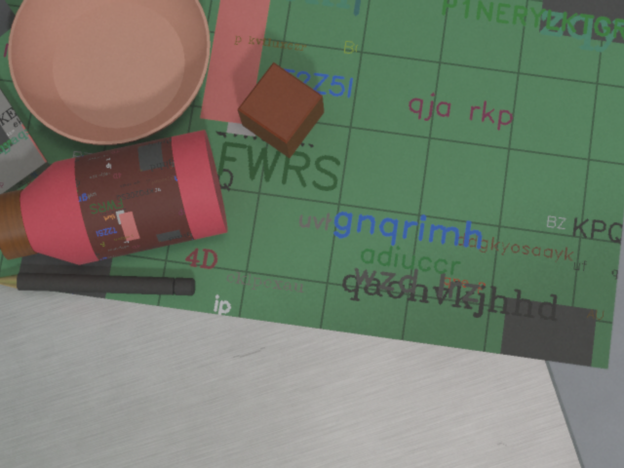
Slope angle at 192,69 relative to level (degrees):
52
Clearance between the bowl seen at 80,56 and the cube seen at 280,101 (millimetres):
20
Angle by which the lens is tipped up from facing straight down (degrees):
12
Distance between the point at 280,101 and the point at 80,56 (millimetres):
104
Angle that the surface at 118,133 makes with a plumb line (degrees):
39
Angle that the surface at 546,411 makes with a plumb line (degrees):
90
